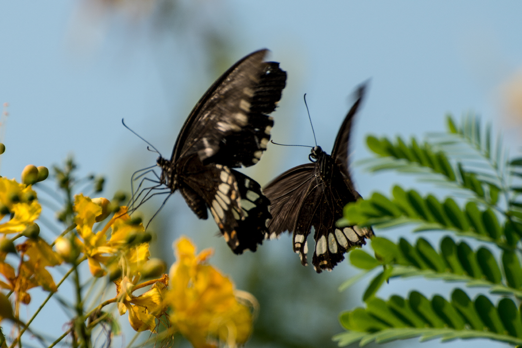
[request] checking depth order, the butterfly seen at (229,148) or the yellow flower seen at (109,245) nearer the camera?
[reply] yellow flower
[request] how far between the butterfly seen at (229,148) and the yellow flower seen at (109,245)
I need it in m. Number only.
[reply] 0.090
